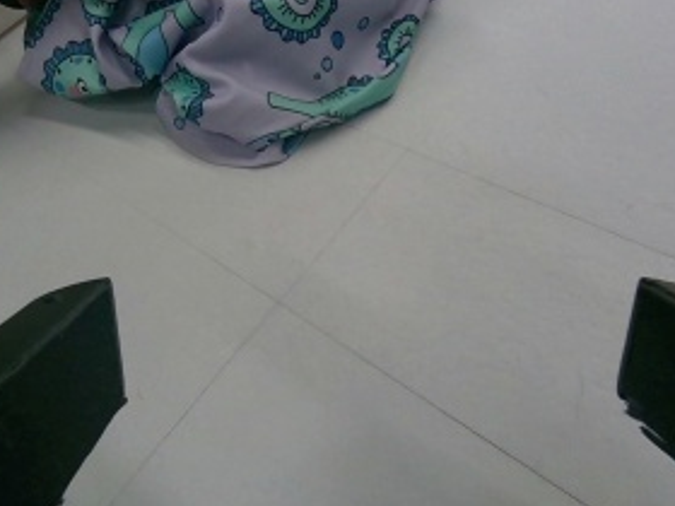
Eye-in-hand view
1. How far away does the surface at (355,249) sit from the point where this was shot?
218mm
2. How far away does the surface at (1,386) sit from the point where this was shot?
62mm
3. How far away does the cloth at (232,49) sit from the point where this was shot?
235mm
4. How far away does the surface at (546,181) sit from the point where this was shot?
219mm
